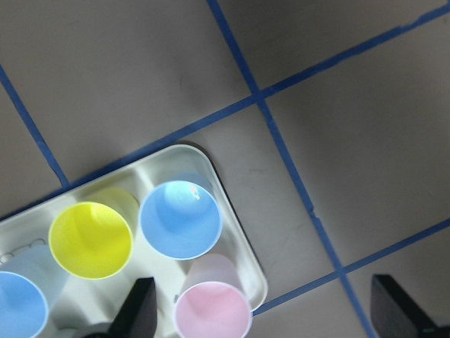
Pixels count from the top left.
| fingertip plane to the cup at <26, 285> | 17.3 centimetres |
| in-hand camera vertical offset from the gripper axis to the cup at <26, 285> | down 8.8 centimetres |
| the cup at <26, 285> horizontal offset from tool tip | left 21.6 centimetres |
